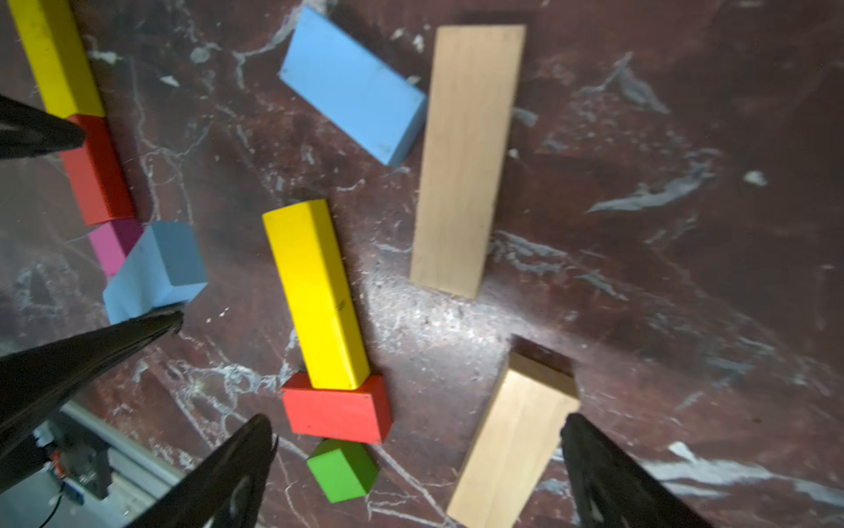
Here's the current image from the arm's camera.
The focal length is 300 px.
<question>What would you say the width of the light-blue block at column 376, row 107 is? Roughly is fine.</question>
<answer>3 cm.</answer>
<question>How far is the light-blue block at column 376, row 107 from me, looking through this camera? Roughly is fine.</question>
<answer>11 cm.</answer>
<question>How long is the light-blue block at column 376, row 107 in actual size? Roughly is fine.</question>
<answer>6 cm.</answer>
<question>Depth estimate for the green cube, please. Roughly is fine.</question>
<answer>17 cm.</answer>
